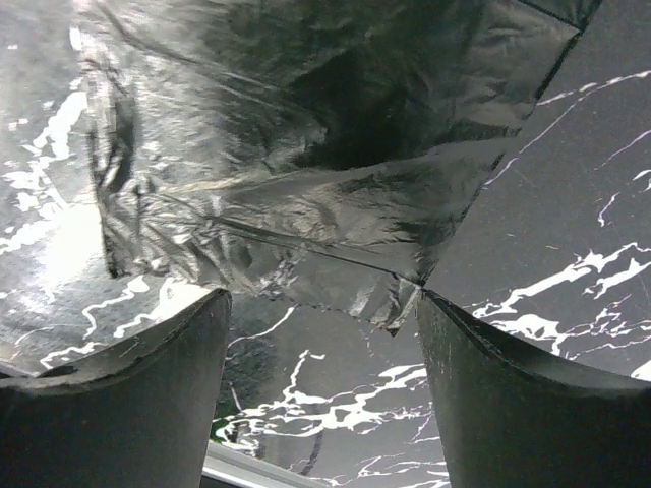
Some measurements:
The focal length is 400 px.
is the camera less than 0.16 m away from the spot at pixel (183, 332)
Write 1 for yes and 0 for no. 1
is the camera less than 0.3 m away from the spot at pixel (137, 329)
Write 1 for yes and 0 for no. 1
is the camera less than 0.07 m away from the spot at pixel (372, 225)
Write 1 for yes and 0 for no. 0
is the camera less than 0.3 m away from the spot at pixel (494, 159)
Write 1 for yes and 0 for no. 1
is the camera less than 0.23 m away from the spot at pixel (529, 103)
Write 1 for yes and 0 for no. 1
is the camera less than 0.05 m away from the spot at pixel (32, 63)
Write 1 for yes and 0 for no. 0
